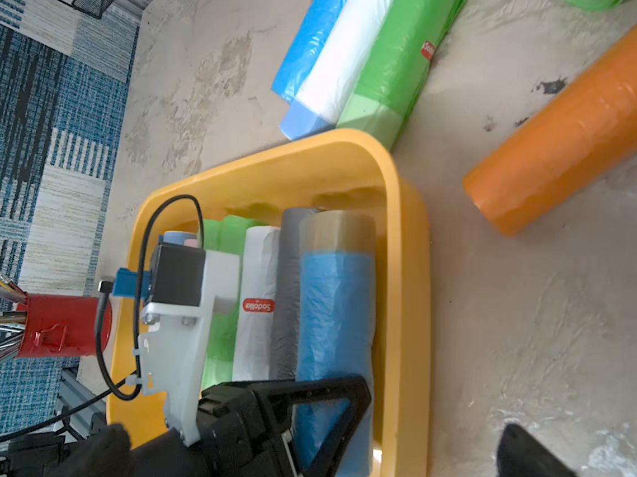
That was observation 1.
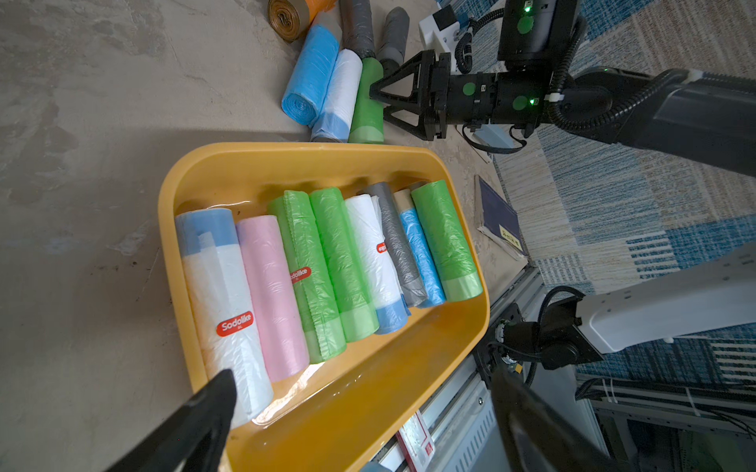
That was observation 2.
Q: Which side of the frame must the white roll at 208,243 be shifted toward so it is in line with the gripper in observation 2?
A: right
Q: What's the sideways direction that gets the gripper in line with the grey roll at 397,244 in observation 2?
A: right
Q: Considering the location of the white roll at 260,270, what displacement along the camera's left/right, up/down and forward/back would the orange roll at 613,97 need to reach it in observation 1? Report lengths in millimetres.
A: left 176, down 84, forward 134
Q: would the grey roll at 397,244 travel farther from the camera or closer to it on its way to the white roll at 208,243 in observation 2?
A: closer
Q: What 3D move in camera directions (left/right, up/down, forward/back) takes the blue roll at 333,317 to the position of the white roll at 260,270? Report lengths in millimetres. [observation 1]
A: left 55, up 21, forward 66
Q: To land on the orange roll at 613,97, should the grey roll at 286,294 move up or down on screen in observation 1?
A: up
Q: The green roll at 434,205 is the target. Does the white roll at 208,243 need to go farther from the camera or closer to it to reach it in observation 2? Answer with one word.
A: farther
